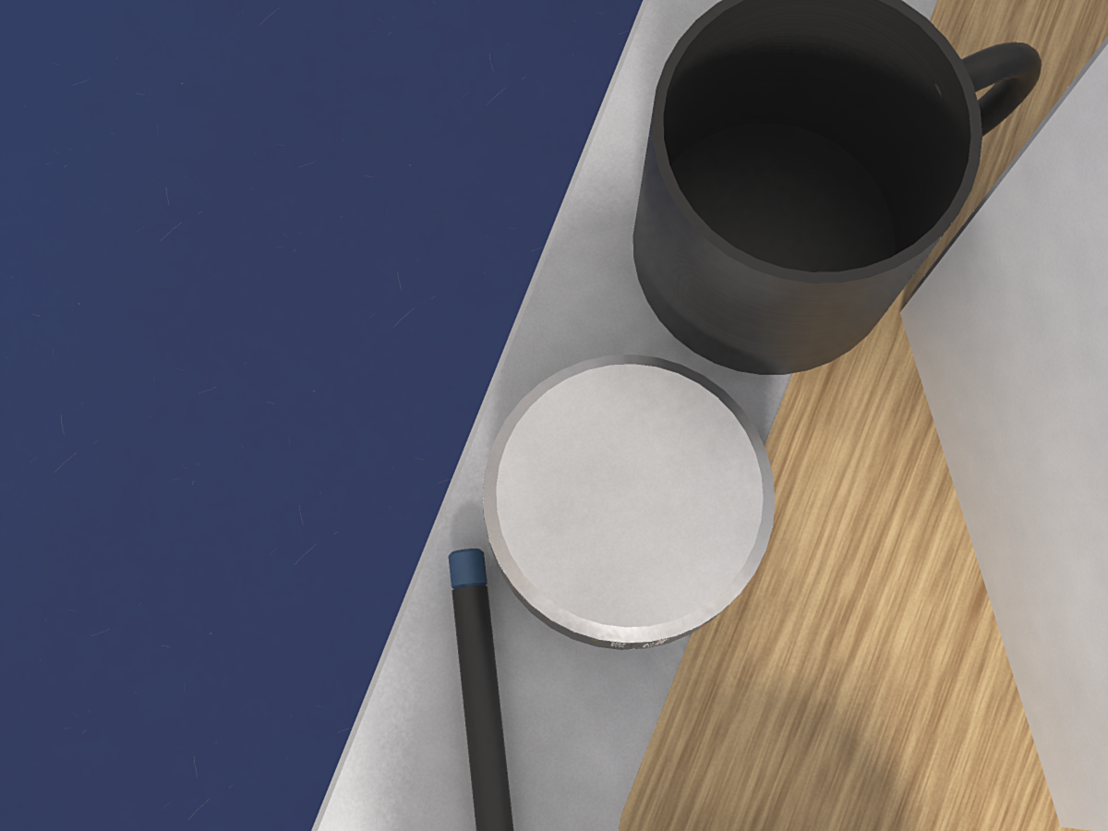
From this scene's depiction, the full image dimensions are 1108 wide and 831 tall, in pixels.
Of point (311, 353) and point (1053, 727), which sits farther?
point (311, 353)

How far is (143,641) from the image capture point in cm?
138.4

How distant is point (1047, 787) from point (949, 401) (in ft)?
0.389

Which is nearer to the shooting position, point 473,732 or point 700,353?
point 473,732

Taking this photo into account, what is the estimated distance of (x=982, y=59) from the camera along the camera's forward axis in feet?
1.377

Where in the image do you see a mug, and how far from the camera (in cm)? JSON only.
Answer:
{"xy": [807, 172], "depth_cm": 49.7}

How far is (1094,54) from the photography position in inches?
12.62

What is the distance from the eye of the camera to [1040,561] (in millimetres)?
418

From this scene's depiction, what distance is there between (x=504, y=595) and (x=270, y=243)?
105.4 centimetres

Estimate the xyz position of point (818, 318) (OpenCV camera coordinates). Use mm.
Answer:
(73, -27, 424)

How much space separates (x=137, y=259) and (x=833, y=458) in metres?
1.110

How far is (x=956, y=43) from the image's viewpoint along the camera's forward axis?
0.511 m

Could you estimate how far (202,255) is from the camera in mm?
1465

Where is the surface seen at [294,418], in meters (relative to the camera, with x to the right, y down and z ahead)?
(-0.243, 0.003, 1.430)

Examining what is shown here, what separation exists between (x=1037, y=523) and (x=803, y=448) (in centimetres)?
8.7

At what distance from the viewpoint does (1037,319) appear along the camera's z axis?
0.379m

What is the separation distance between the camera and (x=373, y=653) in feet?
4.534

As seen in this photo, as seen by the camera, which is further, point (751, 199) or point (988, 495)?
point (751, 199)
